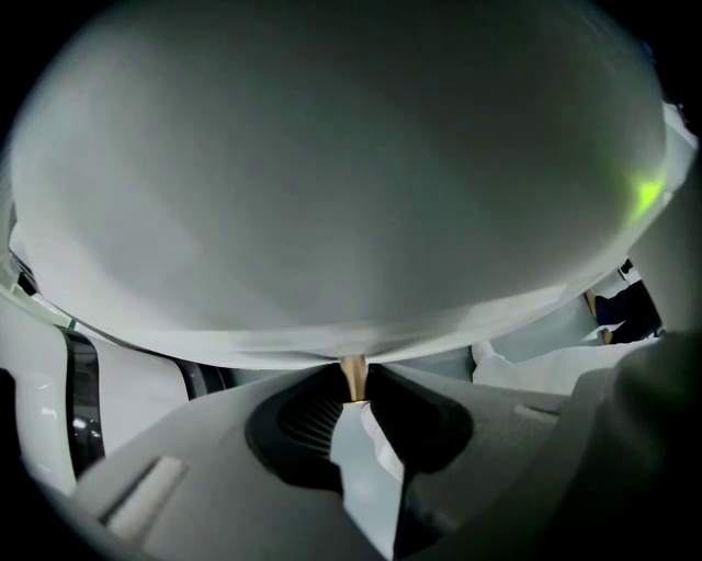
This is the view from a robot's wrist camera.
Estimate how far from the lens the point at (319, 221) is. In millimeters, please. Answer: Around 47 mm
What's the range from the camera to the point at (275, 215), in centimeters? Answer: Around 4.5 cm
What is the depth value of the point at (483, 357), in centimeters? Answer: Around 52.5 cm
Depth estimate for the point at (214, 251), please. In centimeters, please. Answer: Around 5.0 cm
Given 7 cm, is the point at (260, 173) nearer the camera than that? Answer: Yep
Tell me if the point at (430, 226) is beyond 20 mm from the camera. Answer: Yep
